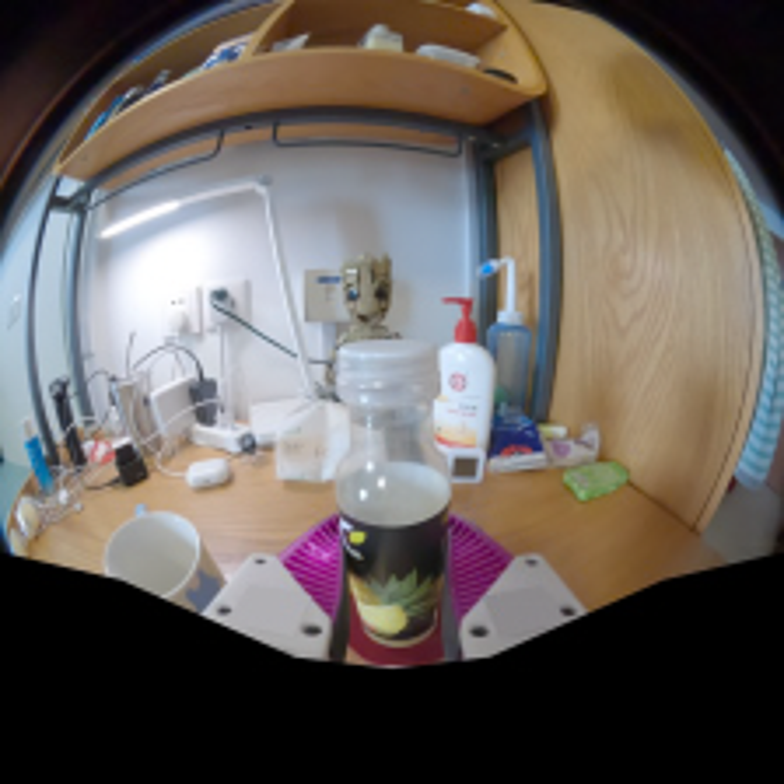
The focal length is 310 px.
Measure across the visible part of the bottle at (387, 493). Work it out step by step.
Physical span: about 3.9 cm
Edges: (337, 493), (449, 493)
Span in pixels = 449 - 337 = 112 px
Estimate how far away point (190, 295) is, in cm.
42.5
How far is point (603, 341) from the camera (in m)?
0.327
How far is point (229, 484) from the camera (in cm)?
31.9
